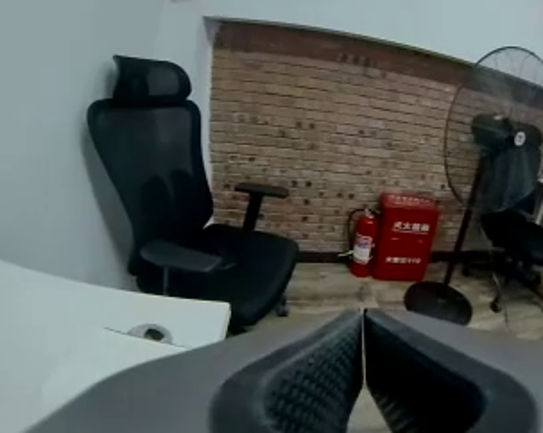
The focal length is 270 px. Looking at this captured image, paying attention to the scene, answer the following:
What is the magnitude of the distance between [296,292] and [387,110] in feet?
3.850

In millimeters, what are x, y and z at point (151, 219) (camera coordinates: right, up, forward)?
(-417, -14, 964)

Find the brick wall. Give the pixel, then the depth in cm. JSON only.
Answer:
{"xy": [258, 122], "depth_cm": 146.6}

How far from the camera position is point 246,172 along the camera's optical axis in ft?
5.222

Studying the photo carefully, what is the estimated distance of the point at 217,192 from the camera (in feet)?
5.451

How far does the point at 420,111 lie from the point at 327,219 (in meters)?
0.878

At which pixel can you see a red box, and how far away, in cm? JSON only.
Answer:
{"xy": [405, 235], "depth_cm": 144.3}

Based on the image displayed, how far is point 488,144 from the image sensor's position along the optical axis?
87.8 cm

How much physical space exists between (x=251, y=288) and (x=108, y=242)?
55.9cm

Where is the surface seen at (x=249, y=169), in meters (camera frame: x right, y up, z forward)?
(-0.128, 0.270, 1.582)

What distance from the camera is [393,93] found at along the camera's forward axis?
1319 millimetres

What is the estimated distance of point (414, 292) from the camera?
1400 millimetres

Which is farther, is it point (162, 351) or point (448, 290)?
point (448, 290)

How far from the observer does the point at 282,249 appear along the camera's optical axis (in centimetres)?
114.1

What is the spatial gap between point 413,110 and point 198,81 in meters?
1.196

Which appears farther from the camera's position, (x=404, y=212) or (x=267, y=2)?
(x=404, y=212)

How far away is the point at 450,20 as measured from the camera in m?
0.995

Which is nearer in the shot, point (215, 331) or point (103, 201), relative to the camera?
point (215, 331)

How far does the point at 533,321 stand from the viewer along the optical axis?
108.4 centimetres
